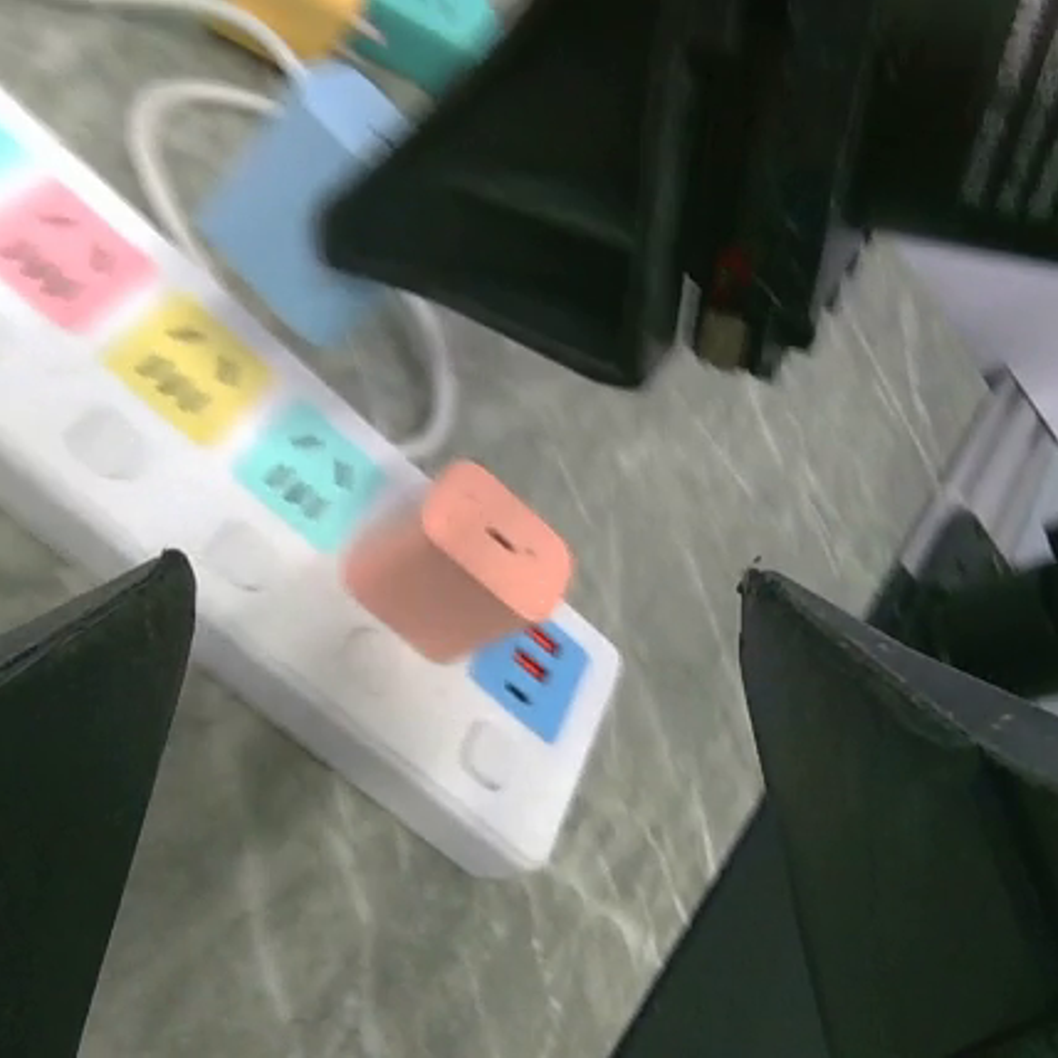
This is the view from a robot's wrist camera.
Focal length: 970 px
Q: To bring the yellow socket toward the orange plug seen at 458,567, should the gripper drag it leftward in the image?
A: No
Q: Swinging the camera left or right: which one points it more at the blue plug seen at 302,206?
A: Left
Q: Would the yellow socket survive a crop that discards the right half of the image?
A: Yes
